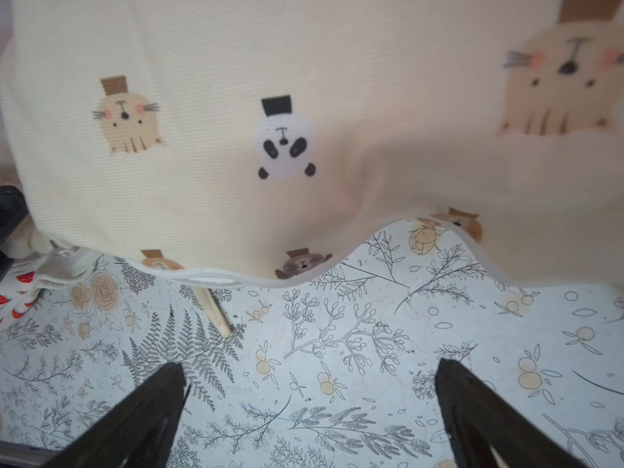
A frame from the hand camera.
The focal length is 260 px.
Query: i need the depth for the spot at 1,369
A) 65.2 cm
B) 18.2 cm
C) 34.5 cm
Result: C
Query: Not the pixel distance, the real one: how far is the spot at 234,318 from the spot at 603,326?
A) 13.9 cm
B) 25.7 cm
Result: B
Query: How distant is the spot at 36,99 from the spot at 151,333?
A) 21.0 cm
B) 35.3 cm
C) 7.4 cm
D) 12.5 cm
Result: A
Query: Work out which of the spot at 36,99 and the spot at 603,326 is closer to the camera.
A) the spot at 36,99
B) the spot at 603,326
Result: A
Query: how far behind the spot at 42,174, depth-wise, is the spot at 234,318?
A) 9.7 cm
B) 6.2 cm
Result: A
